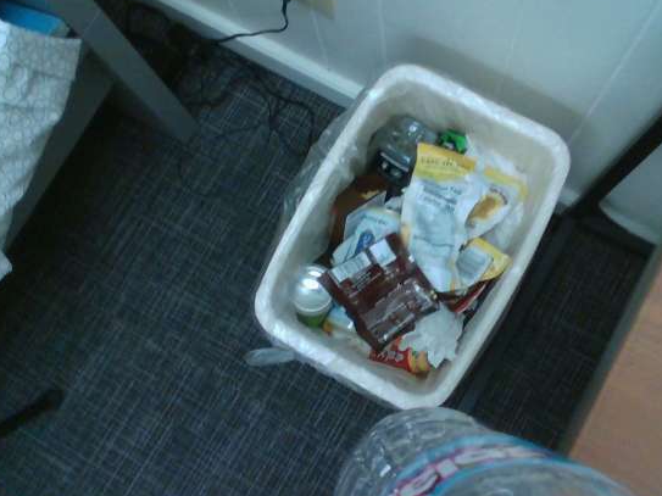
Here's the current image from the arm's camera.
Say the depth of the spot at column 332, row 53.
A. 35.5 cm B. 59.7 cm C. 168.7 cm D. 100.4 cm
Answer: D. 100.4 cm
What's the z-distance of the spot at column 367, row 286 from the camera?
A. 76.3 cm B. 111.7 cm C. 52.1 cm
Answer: A. 76.3 cm
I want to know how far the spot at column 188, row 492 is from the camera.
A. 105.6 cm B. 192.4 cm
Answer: A. 105.6 cm
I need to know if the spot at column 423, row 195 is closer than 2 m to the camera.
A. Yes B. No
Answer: A. Yes
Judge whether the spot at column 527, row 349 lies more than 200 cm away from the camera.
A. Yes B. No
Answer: B. No
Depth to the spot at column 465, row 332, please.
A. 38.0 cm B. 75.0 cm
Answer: B. 75.0 cm
